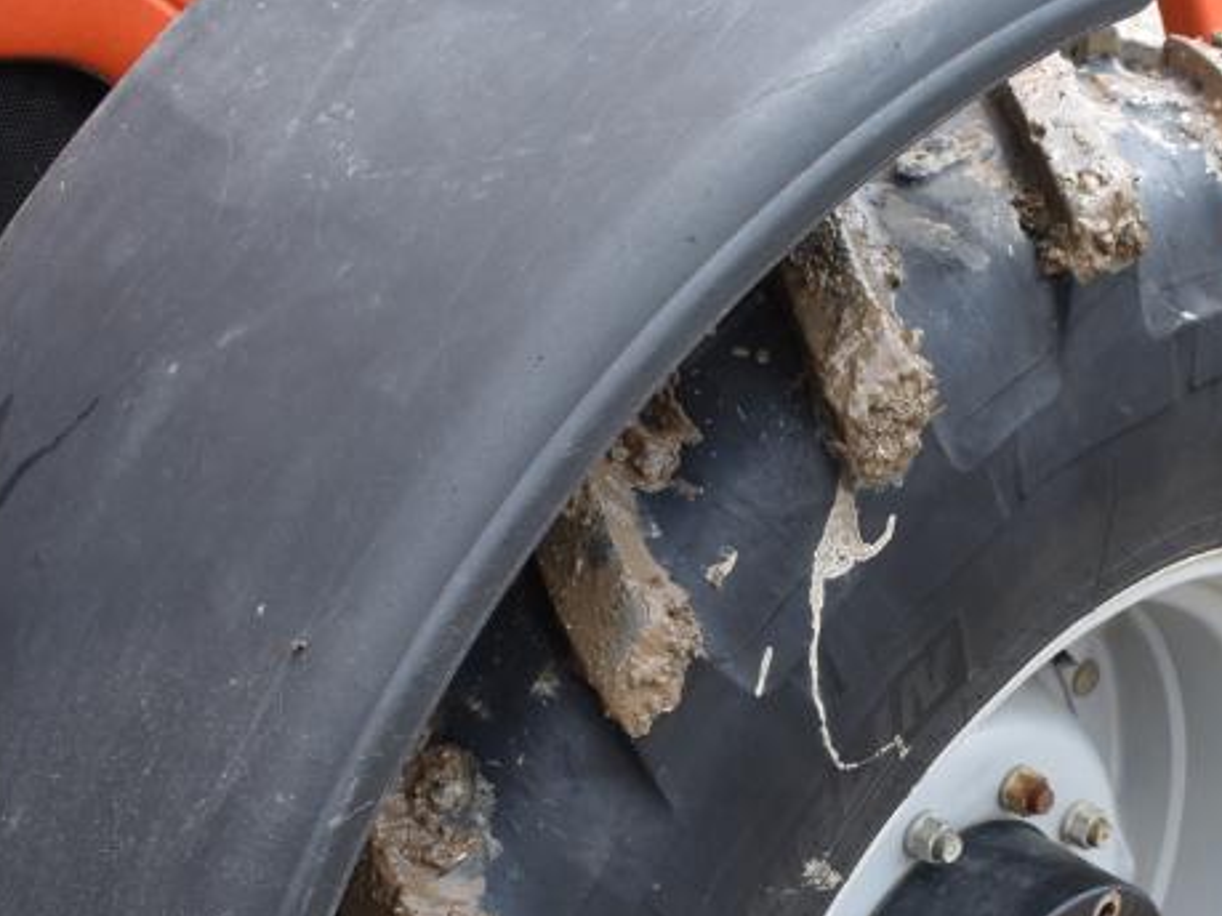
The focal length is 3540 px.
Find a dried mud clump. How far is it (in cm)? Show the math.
Pixel: (626, 573)
Edge pixels: (626, 730), (658, 395)
Size in pixels = √((658 − 626)² + (730 − 395)²) = 337 px
Actual size ≈ 17.6 cm
Distance = focal length × actual size / size in pixels = 3540 × 17.6 / 337 = 184.9 cm
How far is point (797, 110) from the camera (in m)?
1.777
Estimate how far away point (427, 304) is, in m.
1.766
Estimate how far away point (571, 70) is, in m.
1.814
